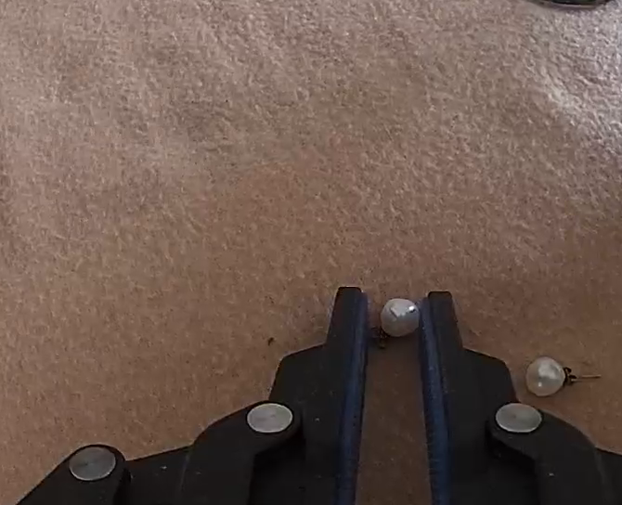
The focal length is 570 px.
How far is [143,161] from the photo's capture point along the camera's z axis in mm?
149

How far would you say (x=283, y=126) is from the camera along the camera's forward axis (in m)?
0.152

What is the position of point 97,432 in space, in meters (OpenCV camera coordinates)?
(-0.047, 0.040, 0.117)

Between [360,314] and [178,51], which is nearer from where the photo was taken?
[360,314]

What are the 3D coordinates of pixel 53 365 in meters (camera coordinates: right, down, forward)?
(-0.061, 0.028, 0.124)

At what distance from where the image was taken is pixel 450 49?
0.534 ft

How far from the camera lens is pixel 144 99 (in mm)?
160

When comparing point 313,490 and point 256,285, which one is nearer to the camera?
point 313,490

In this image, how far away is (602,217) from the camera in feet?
0.441

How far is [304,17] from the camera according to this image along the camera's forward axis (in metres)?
0.174

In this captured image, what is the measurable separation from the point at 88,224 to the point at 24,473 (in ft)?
0.213

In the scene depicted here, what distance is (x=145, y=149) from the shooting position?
0.495 feet

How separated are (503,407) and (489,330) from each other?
0.146ft

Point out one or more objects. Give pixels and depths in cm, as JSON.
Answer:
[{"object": "small round pearl earring", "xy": [398, 317], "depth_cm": 12.3}, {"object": "fuzzy pink blanket", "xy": [200, 96], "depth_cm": 15.9}]

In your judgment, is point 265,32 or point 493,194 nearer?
point 493,194

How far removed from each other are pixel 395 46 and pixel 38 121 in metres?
0.113

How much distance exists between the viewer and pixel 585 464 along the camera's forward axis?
0.067 metres

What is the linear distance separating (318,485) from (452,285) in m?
0.066
